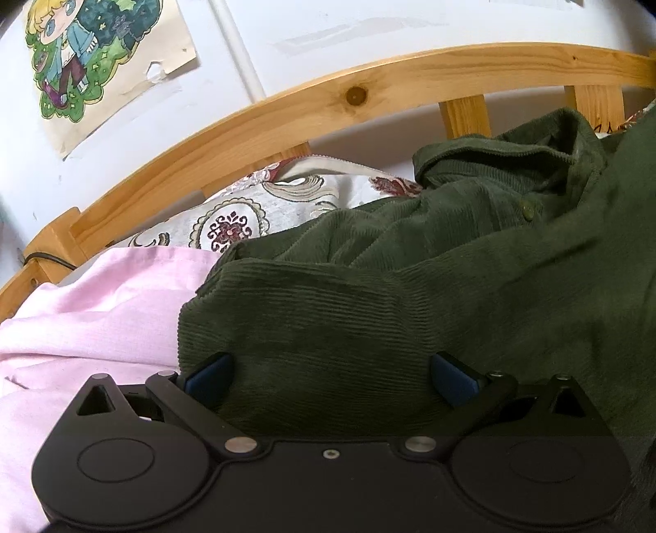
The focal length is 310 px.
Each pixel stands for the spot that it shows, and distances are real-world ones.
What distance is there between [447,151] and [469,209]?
6.9cm

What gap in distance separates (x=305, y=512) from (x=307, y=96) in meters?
0.297

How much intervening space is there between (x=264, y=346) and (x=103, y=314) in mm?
109

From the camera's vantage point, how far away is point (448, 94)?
0.805 ft

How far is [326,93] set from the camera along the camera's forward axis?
0.811 ft

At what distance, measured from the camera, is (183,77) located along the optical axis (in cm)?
27.5

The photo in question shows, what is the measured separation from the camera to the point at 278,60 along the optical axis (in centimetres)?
27.9

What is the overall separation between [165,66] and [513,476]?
442 millimetres

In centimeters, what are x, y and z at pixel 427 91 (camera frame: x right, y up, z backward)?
(9.3, 18.3, -24.5)

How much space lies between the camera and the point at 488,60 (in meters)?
0.220

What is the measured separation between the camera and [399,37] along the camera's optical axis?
26.6 cm

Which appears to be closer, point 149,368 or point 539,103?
point 149,368

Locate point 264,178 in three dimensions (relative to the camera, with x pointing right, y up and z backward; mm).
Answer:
(-63, 96, -272)

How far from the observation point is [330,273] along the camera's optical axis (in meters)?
0.132

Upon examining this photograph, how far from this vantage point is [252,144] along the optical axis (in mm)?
269

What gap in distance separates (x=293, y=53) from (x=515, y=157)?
0.860 ft

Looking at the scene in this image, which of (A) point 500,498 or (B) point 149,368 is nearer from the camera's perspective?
(A) point 500,498

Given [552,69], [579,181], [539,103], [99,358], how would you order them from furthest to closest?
[539,103]
[552,69]
[579,181]
[99,358]

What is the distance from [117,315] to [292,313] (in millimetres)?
112

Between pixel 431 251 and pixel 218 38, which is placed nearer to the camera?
pixel 431 251

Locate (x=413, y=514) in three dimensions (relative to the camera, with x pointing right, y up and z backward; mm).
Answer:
(14, -40, -39)

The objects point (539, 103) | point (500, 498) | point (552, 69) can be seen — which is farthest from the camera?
point (539, 103)

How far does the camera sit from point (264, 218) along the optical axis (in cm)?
24.0
